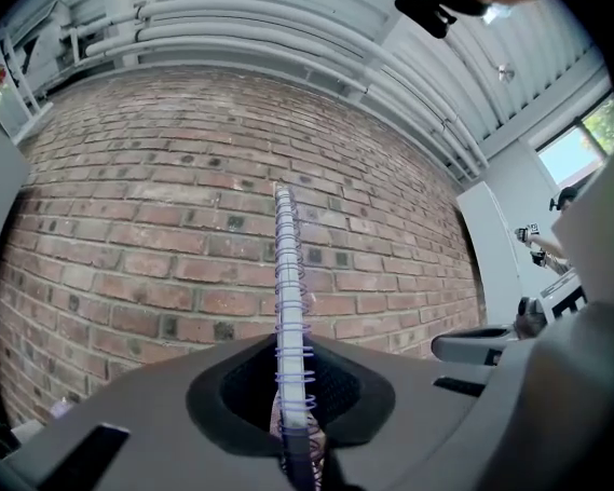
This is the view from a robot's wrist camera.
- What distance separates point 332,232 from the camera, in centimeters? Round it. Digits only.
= 45
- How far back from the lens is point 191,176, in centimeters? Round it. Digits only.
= 34
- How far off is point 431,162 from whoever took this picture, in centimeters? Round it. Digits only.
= 128
